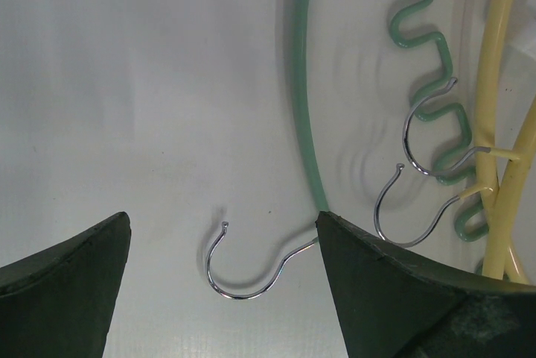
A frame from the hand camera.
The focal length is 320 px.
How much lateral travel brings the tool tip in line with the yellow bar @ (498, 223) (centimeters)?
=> Approximately 17.8 cm to the right.
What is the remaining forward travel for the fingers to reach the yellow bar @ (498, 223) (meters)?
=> Around 0.028 m forward.
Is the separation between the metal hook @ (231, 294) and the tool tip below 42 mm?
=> No
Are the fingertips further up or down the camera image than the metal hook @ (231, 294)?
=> In the camera image, the fingertips appear further up.
